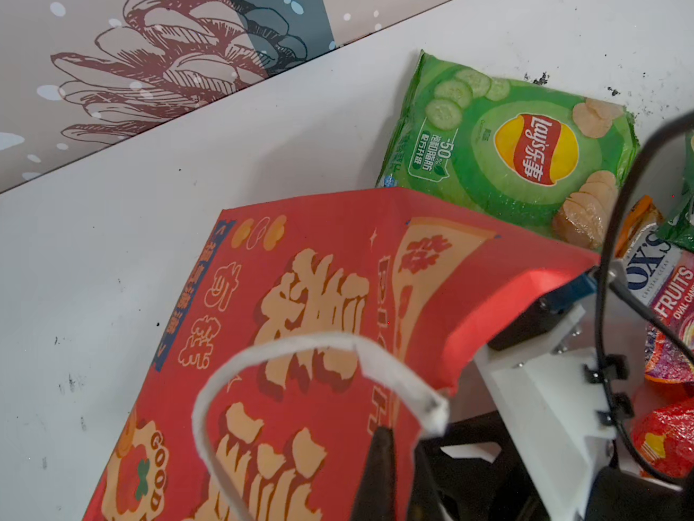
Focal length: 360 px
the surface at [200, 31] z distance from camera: 0.367 metres
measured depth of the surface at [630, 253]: 0.286 metres
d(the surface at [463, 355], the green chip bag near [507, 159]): 0.268 metres
